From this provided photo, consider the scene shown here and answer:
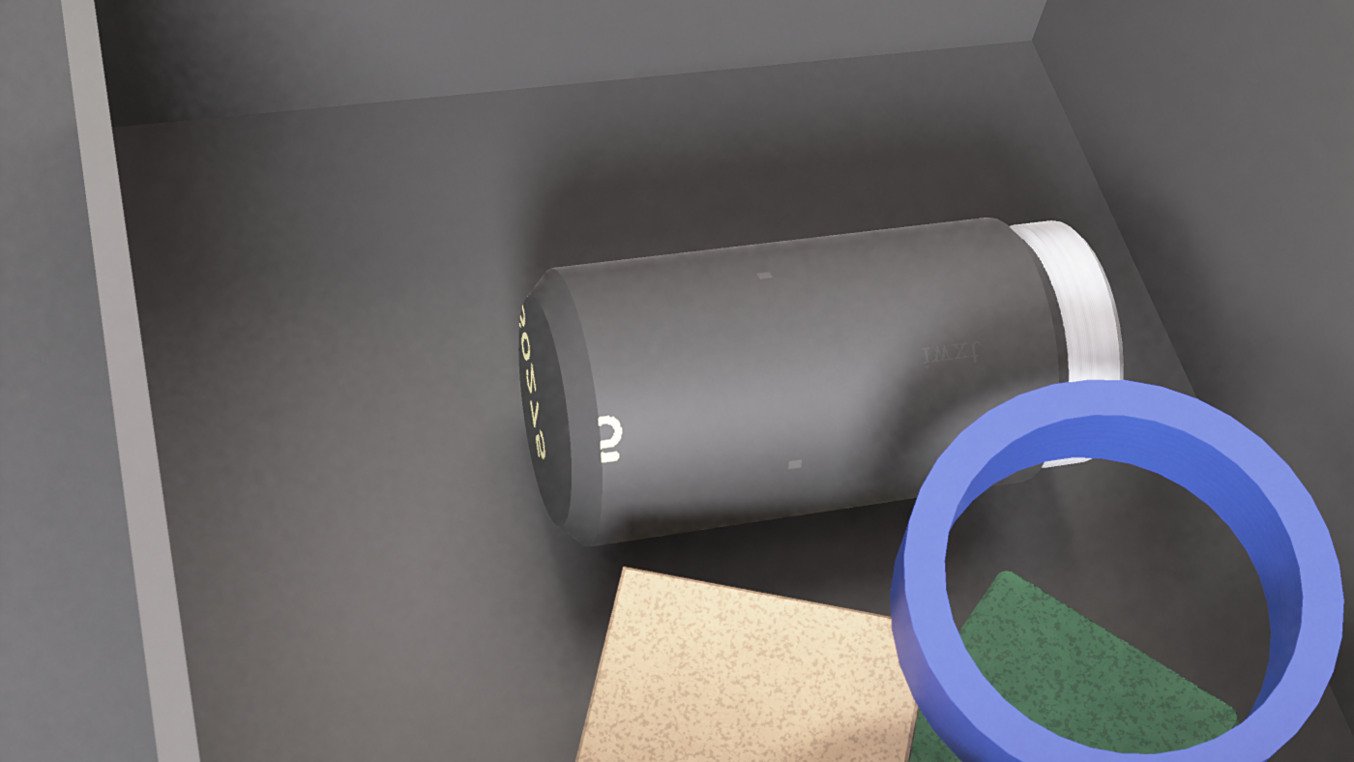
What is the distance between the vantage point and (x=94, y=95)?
40.1 cm

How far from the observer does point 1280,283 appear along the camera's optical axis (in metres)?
0.558

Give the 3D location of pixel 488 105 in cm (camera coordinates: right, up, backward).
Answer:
(-5.6, 8.2, -63.7)

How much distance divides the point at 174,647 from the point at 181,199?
0.937 feet

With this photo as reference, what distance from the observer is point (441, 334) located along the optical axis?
1.924 ft

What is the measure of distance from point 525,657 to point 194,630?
0.266 feet

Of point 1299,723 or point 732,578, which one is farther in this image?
point 732,578

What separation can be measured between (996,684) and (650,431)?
104mm

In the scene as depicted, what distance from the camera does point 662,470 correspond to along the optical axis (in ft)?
1.673

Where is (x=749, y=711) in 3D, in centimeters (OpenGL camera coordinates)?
(1.6, -7.2, -46.7)

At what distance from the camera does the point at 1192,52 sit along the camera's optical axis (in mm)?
587

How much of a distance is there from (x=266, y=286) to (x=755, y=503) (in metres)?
0.156

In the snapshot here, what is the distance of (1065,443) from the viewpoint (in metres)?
0.483

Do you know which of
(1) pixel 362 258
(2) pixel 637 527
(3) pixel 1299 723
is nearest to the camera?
(3) pixel 1299 723

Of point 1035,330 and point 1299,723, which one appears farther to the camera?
point 1035,330

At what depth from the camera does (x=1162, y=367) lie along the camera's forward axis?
0.613 meters

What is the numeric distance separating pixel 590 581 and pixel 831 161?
0.541 ft

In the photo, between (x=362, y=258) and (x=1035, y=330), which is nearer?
(x=1035, y=330)

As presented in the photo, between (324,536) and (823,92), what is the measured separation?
0.217 meters

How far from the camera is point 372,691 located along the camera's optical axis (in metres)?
0.522

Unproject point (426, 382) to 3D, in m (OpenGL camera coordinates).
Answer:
(-0.067, 0.000, -0.577)

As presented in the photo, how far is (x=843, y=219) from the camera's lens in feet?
2.066

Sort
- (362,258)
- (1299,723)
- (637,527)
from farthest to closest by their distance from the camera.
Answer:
(362,258), (637,527), (1299,723)
